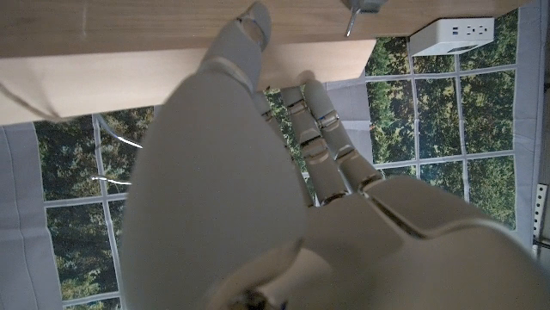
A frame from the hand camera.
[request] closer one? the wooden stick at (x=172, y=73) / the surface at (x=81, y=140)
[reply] The wooden stick at (x=172, y=73) sits closer.
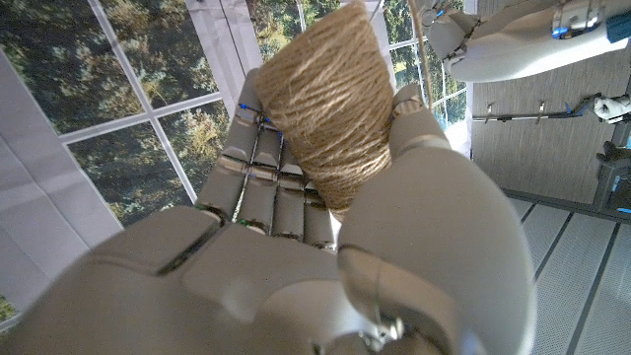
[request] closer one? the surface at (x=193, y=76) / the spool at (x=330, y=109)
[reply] The spool at (x=330, y=109) sits closer.
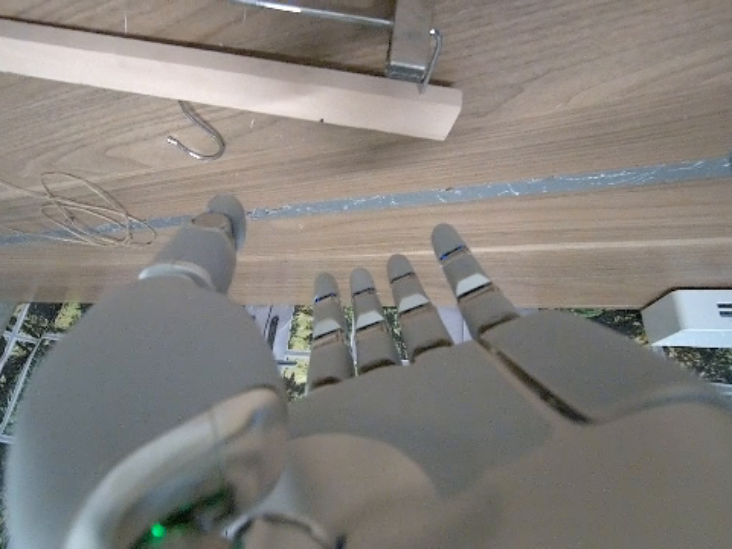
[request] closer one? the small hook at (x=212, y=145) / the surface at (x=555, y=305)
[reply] The small hook at (x=212, y=145) sits closer.
